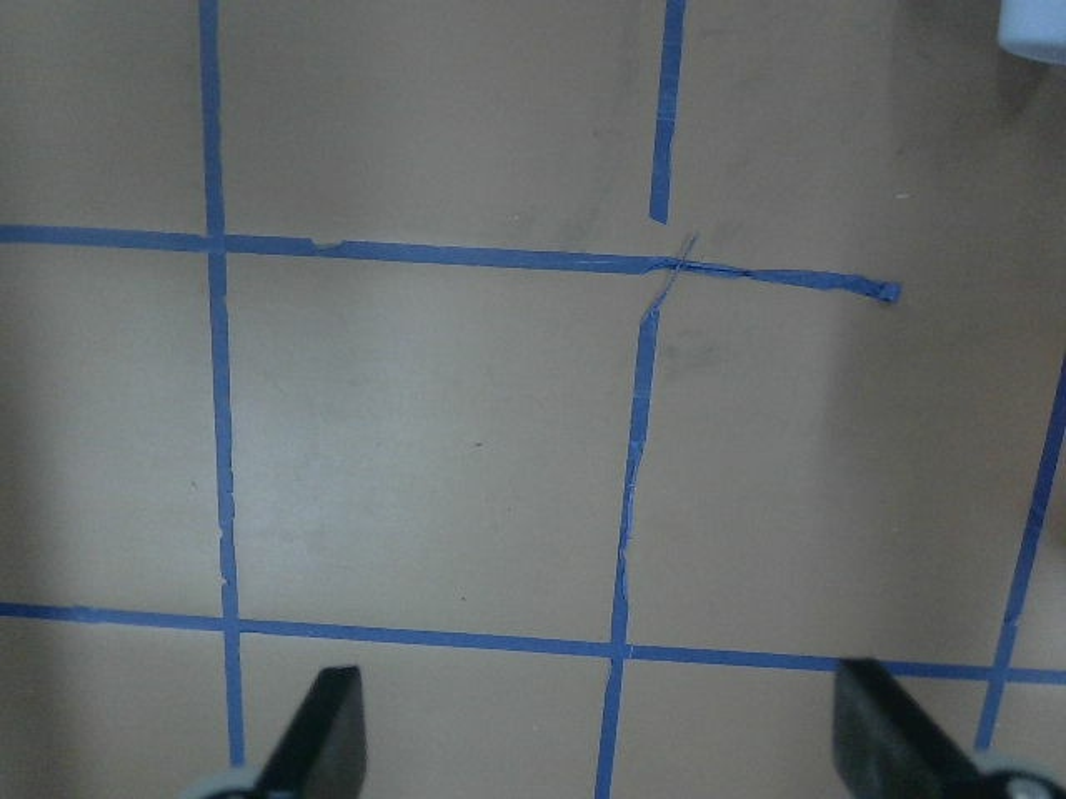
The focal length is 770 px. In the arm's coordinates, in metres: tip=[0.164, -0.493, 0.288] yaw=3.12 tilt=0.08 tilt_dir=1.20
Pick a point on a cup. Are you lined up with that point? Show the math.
Cup: pixel (1036, 25)
Going straight down, the gripper lands at: (574, 414)
Offset right in the image: about 0.213 m
Offset up in the image: about 0.187 m
Image right, in the arm's axes = (cos(yaw), sin(yaw)) = (cos(3.12), sin(3.12)) = (-1.000, 0.022)
Image up, in the arm's axes = (-sin(yaw), cos(yaw)) = (-0.022, -1.000)
Move = offset right * image right + offset up * image up = 0.213 * (-1.000, 0.022) + 0.187 * (-0.022, -1.000) = (-0.217, -0.182) m
New position = tip + move = (0.164, -0.493) + (-0.217, -0.182) = (-0.053, -0.675) m
Distance to move = sqrt((-0.217)^2 + (-0.182)^2) = 0.283 m
Lined up (within 0.02 m)? 0.283 >= 0.02, so no
